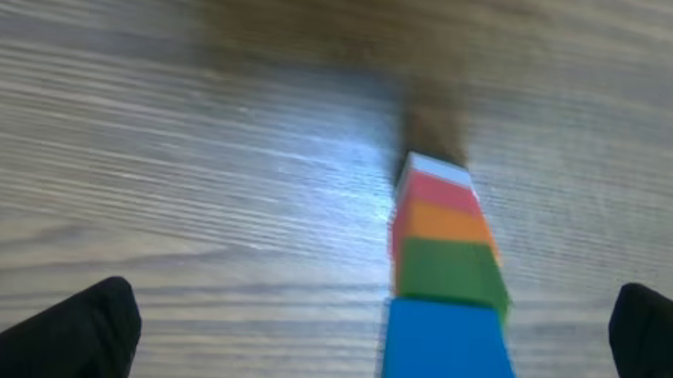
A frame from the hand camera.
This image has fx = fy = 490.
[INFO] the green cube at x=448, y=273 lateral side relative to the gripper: right
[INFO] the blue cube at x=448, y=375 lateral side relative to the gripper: right
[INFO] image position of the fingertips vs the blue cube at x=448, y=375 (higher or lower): higher
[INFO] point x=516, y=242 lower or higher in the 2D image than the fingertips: higher
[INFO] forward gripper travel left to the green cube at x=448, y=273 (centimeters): 2.5
